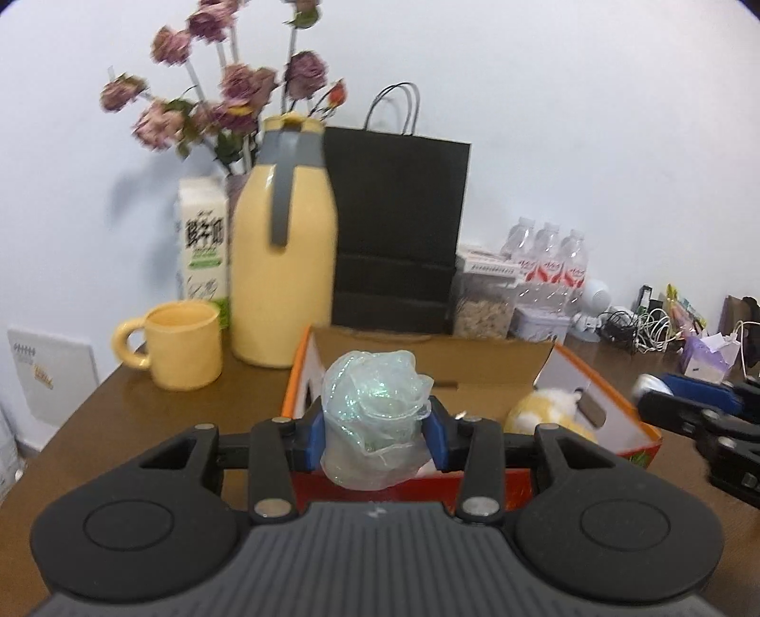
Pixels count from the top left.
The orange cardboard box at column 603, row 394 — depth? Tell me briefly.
I'd estimate 0.328 m.

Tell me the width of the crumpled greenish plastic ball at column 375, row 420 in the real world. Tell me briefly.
Maybe 0.036 m.

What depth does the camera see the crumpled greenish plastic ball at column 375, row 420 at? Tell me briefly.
The depth is 0.125 m.

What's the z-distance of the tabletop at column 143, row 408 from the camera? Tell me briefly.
Estimated at 0.311 m.

